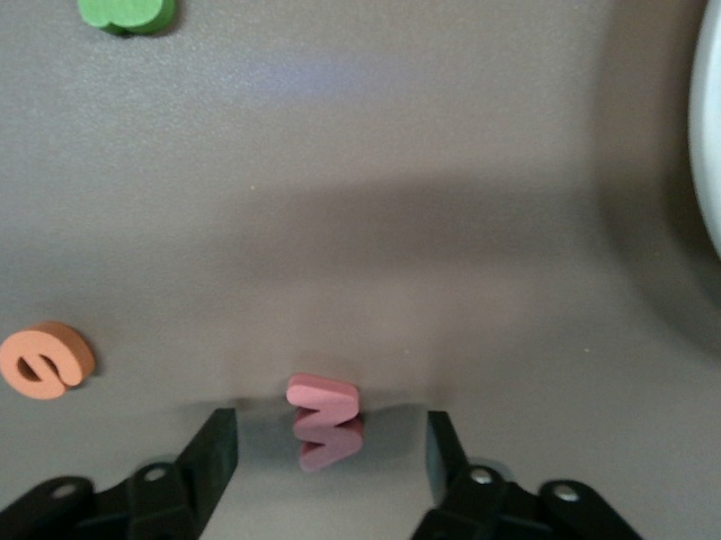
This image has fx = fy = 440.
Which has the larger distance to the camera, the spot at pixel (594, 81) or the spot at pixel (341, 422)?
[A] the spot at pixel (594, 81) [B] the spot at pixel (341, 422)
B
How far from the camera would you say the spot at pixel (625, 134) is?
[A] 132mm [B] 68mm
A
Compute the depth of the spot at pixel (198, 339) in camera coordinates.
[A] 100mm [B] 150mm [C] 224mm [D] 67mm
B
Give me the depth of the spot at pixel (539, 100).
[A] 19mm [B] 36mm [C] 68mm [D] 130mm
D
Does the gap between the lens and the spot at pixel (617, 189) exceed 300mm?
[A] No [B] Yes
A
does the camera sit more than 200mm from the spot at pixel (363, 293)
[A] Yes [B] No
B
